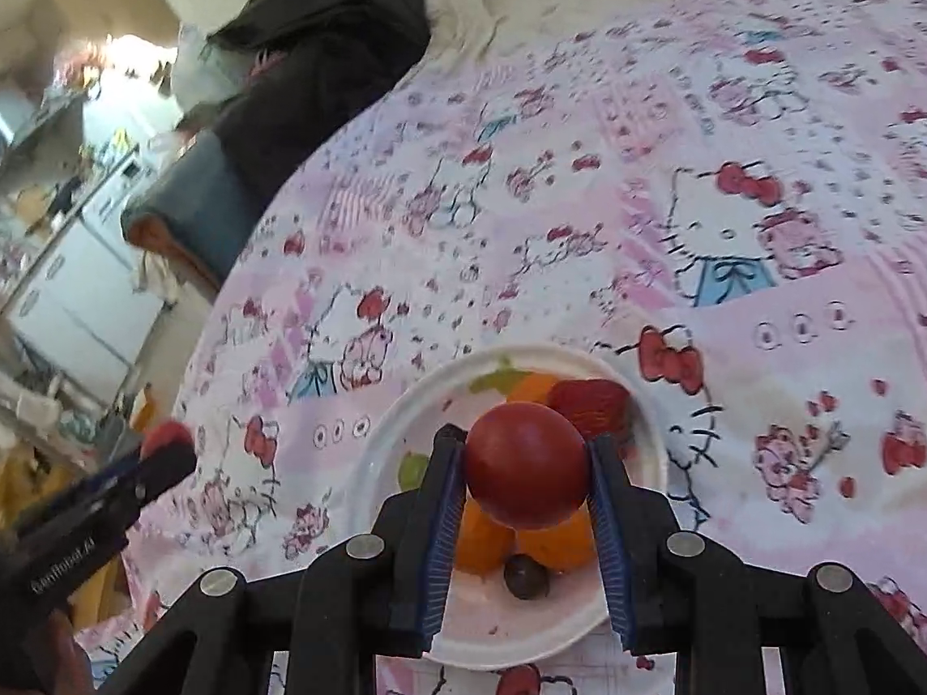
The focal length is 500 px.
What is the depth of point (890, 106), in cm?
30.6
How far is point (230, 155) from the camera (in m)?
0.58
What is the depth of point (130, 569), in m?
0.32
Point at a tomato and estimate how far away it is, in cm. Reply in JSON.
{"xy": [525, 458], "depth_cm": 10.9}
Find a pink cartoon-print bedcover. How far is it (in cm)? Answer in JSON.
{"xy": [880, 234], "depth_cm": 24.8}
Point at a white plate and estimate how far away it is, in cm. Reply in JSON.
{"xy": [489, 629], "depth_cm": 22.7}
